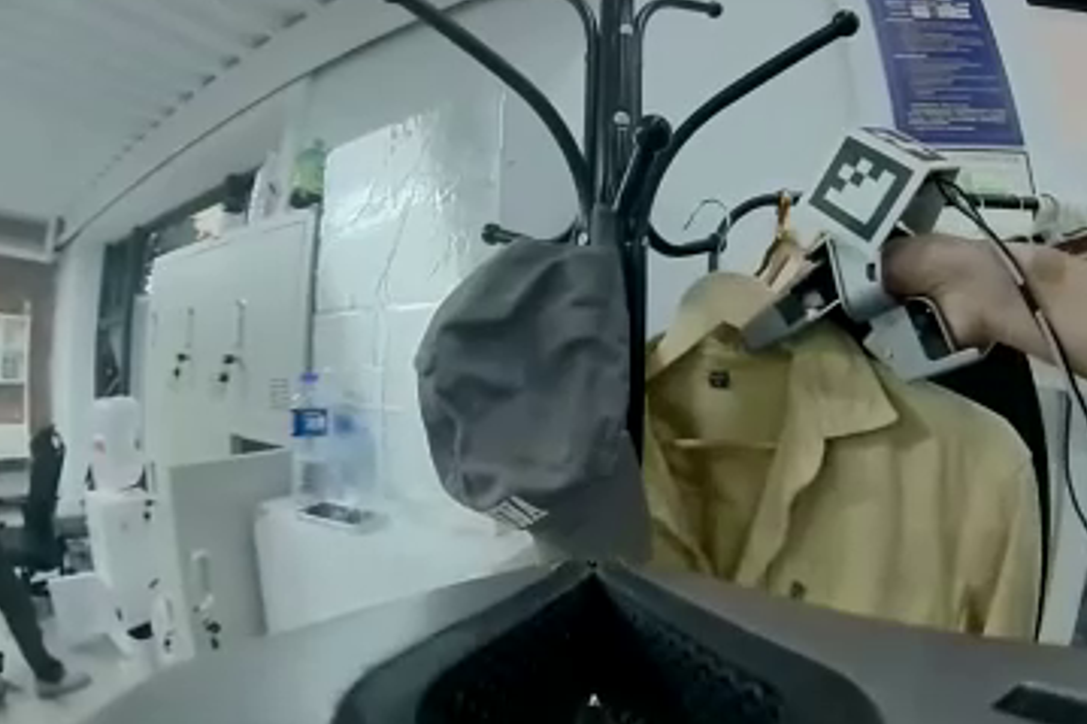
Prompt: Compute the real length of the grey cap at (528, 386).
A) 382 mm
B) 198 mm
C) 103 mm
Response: B

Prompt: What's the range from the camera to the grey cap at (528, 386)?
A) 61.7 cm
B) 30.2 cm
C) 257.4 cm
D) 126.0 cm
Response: B

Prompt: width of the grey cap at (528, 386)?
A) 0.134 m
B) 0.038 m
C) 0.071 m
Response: A

